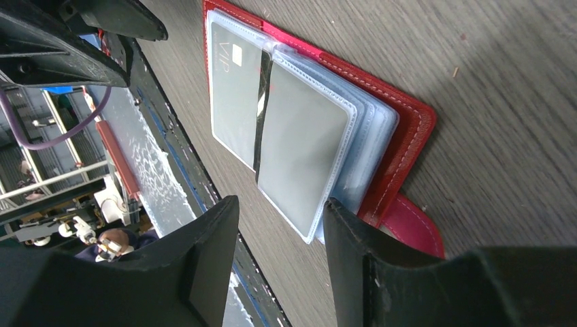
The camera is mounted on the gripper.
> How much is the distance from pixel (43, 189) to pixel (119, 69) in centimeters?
403.4cm
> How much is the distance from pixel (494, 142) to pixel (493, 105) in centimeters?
1.2cm
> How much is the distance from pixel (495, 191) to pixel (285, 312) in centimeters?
24.9cm
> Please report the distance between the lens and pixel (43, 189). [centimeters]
325.3cm
